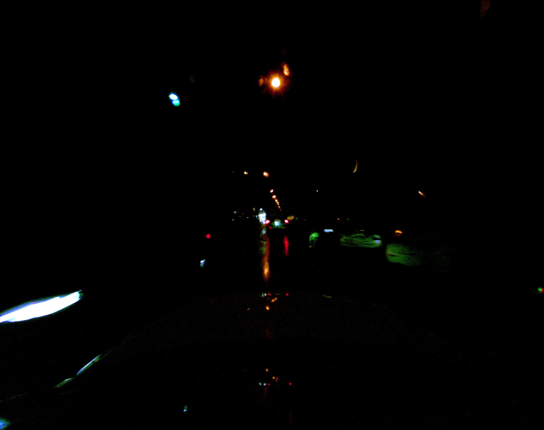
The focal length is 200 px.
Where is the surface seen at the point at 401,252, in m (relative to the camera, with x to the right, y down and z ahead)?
(2.72, 0.82, 4.40)

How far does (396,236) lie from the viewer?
4514 mm

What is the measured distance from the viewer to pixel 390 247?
463 cm

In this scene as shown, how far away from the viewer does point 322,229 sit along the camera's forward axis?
9925mm

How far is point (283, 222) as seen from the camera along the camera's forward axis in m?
17.2

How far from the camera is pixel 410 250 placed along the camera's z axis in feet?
14.1

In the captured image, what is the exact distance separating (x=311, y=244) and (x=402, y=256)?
15.5ft

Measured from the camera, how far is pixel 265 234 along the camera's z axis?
1497 cm

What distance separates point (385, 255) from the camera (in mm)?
4643

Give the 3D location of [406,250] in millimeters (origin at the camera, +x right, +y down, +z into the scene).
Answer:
(2770, 773, 4321)

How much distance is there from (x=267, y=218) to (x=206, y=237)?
1116 centimetres

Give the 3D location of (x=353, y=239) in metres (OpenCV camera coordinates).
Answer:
(2.67, 0.86, 6.99)

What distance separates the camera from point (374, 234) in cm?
644

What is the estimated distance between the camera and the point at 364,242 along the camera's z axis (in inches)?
259

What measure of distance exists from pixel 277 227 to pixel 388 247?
12728 millimetres
